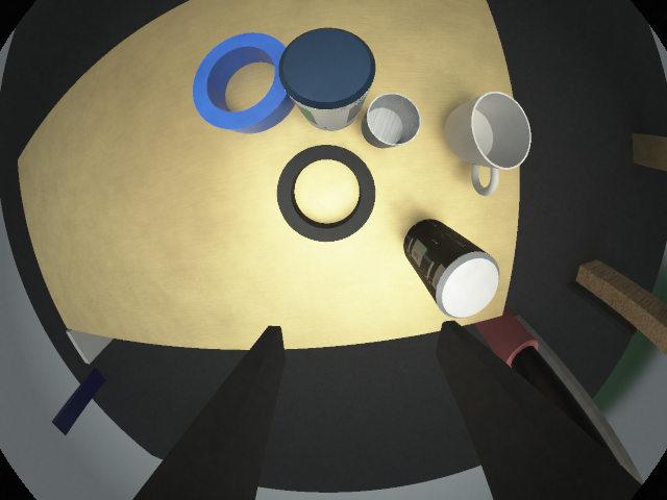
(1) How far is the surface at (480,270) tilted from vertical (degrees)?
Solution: 90°.
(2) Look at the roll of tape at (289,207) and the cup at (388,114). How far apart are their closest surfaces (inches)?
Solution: 0.8 inches.
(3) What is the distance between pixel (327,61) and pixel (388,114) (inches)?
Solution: 5.2 inches.
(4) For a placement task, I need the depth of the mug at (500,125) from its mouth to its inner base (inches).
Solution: 2.7 inches.
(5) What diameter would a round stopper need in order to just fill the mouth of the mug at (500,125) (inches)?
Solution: 3.0 inches.
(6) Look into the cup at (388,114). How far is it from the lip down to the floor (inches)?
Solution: 2.2 inches.
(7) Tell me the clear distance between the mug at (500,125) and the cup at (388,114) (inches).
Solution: 1.9 inches.
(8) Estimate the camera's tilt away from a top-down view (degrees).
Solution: 21°.
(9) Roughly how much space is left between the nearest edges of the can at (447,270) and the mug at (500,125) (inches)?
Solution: 2.1 inches.
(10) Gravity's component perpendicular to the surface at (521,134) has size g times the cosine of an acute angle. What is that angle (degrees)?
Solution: 89°.
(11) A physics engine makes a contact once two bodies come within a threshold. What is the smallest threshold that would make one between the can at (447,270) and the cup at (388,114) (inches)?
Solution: 3.7 inches.
